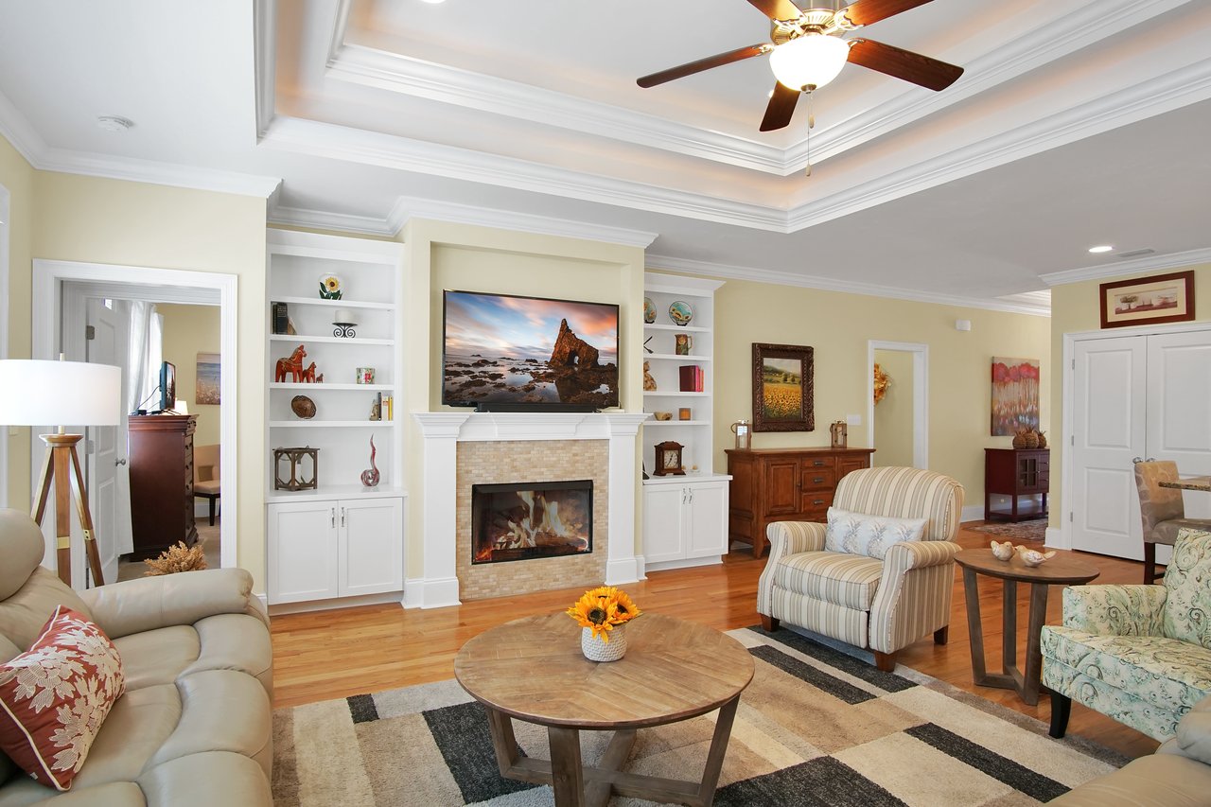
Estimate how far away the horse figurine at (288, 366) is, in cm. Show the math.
Opposite edges: (300, 344), (300, 382)
True size: about 25.2 cm
Size in pixels = 382 - 344 = 38 px
Focal length: about 680 px
Distance = focal length * true size / size in pixels = 680 * 25.2 / 38 = 450.9 cm
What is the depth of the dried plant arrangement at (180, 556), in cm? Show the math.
Opposite edges: (144, 562), (205, 554)
True size: about 29.5 cm
Size in pixels = sqrt((205 - 144)^2 + (562 - 554)^2) = 62 px
Distance = focal length * true size / size in pixels = 680 * 29.5 / 62 = 323.5 cm
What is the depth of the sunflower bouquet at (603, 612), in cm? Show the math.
Opposite edges: (579, 625), (626, 593)
True size: about 19.5 cm
Size in pixels = sqrt((626 - 579)^2 + (625 - 593)^2) = 57 px
Distance = focal length * true size / size in pixels = 680 * 19.5 / 57 = 232.6 cm
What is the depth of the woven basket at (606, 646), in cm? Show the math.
Opposite edges: (580, 644), (626, 644)
True size: about 15.8 cm
Size in pixels = 626 - 580 = 46 px
Distance = focal length * true size / size in pixels = 680 * 15.8 / 46 = 233.6 cm
